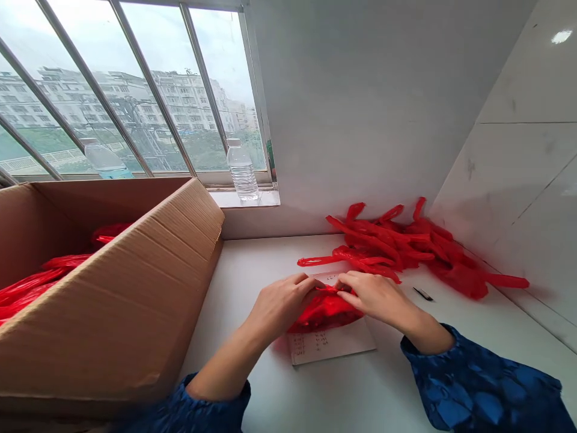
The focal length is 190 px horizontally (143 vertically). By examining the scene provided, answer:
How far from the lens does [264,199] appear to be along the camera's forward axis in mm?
655

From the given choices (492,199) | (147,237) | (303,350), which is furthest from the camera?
(492,199)

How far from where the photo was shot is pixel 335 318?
350 mm

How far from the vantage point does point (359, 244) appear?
54.0cm

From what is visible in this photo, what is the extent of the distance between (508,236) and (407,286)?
0.929 feet

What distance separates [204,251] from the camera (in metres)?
0.399

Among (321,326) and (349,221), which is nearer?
(321,326)

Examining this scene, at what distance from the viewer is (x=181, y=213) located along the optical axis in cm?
38.5

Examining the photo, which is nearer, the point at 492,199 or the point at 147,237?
the point at 147,237

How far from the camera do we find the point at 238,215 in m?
0.652

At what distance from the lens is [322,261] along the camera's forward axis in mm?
485

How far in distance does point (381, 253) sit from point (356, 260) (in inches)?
5.11

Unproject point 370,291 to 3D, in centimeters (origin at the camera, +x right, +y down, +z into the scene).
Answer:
(12.0, 14.5, 26.1)

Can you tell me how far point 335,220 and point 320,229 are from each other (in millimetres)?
110

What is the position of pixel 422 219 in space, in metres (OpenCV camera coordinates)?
(0.425, 0.012, 0.539)

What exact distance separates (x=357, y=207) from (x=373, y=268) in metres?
0.269

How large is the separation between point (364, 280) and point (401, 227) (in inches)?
17.40

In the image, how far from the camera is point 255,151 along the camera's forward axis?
72.4 centimetres

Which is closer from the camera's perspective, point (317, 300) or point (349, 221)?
point (317, 300)

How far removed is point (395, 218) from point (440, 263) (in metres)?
0.245

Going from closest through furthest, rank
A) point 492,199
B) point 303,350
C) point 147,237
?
point 147,237
point 303,350
point 492,199

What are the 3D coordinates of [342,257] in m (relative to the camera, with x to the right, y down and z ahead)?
(0.139, 0.139, 0.467)

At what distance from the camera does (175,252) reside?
1.081ft
